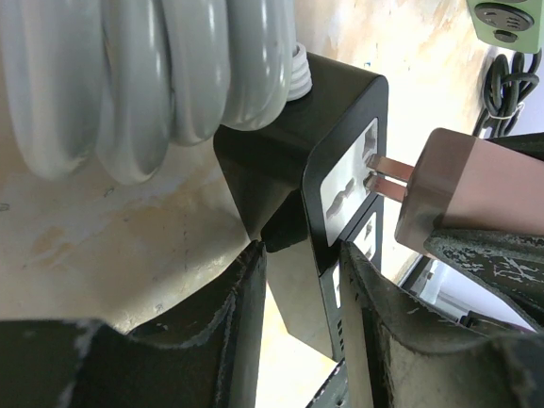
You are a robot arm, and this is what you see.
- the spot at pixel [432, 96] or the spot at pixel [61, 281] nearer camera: spot at pixel [61, 281]
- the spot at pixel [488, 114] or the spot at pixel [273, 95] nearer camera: spot at pixel [273, 95]
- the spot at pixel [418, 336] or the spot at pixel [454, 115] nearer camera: spot at pixel [418, 336]
